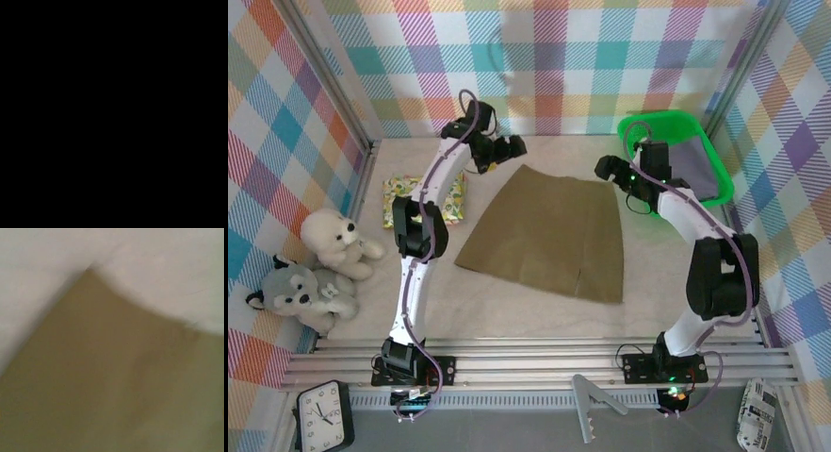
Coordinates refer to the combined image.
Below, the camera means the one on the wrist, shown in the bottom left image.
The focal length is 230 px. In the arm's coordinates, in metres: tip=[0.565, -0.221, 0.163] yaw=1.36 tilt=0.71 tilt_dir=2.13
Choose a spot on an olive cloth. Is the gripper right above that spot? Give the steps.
Olive cloth: at (118, 381)
Where the gripper would land: (35, 361)
Gap right in the image ≈ 0.086 m
Gap up in the image ≈ -0.029 m
Image right, in the arm's axes = (cos(yaw), sin(yaw)) = (cos(1.36), sin(1.36)) = (0.209, 0.978)
Image up, in the arm's axes = (-sin(yaw), cos(yaw)) = (-0.978, 0.209)
Move = gap right × image right + gap up × image up = 0.086 × (0.209, 0.978) + (-0.029) × (-0.978, 0.209) = (0.046, 0.078) m
New position = tip + move = (0.565, -0.221) + (0.046, 0.078) = (0.611, -0.143) m
Length of the move = √(0.046² + 0.078²) = 0.091 m
Lined up (within 0.02 m)? 0.091 ≥ 0.02, so no
